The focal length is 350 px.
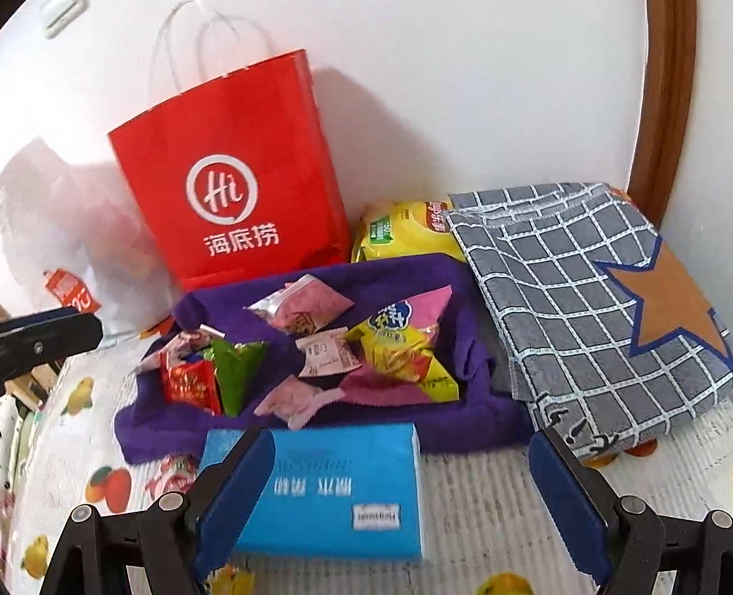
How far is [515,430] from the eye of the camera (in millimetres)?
231

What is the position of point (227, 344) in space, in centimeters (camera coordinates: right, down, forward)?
(-12.4, 3.9, 29.4)

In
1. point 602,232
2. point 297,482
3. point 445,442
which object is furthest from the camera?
point 602,232

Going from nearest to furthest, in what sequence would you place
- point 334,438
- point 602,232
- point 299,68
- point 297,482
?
1. point 297,482
2. point 334,438
3. point 299,68
4. point 602,232

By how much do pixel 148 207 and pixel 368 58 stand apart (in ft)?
0.994

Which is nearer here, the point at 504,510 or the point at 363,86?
the point at 504,510

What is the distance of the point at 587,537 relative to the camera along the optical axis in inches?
2.11

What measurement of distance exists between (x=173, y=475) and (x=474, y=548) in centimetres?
24.4

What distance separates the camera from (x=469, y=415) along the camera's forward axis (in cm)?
22.6

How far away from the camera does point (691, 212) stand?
33.3 centimetres

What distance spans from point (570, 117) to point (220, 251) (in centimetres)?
48.5

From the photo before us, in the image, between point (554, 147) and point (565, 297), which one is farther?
point (554, 147)

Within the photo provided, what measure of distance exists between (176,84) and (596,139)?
570mm

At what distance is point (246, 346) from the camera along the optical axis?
0.330 meters

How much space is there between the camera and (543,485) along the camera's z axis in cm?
8.4

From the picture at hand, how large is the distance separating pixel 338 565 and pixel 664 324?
36.0cm

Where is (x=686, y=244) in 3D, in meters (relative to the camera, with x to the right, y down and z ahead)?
(0.468, -0.097, 0.356)

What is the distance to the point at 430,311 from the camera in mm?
279

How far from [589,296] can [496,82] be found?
0.283 meters

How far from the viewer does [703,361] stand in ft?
0.677

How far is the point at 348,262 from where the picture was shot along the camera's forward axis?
16.45 inches

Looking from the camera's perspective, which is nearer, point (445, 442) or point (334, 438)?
point (334, 438)

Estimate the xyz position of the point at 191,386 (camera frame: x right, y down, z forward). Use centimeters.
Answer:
(-16.6, 7.8, 29.4)
